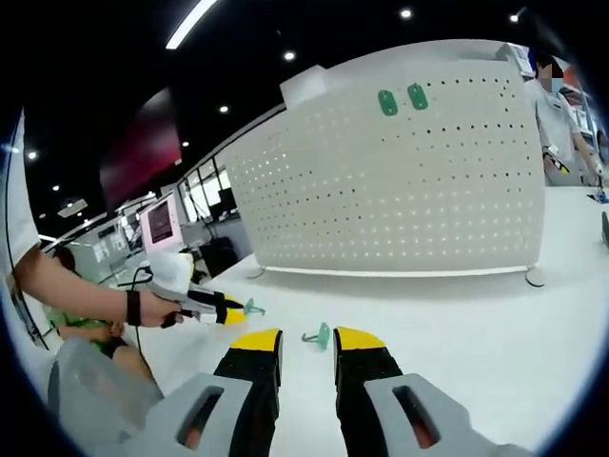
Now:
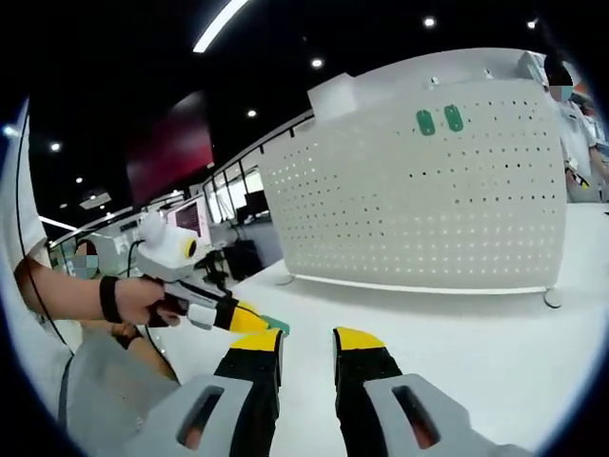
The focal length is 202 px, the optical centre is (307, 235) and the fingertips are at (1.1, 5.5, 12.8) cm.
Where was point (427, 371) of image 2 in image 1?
[413, 361]
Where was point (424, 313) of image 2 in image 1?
[399, 298]
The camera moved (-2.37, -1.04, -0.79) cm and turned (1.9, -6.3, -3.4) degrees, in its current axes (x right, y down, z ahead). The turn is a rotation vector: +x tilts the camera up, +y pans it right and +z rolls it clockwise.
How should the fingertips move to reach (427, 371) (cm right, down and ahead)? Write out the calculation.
Match in image 1: (413, 361)
Lens distortion: too large to triangulate
Depth ≈ 18.1 cm
Right of the camera ≈ 15.5 cm
Down from the camera ≈ 17.6 cm
From the fingertips = (right, down, depth) - fingertips = (15.5, 17.6, 18.1) - (1.1, 5.5, 12.8) = (14.4, 12.1, 5.3) cm
If I closed now, would that point be between the fingertips? no
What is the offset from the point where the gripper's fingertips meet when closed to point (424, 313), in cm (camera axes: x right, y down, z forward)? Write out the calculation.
Match in image 1: (399, 298)
Lens distortion: too large to triangulate
Depth ≈ 29.3 cm
Right of the camera ≈ 20.7 cm
Down from the camera ≈ 13.8 cm
From the fingertips = (right, down, depth) - fingertips = (20.7, 13.8, 29.3) - (1.1, 5.5, 12.8) = (19.6, 8.3, 16.5) cm
If I closed now, would that point be between the fingertips? no
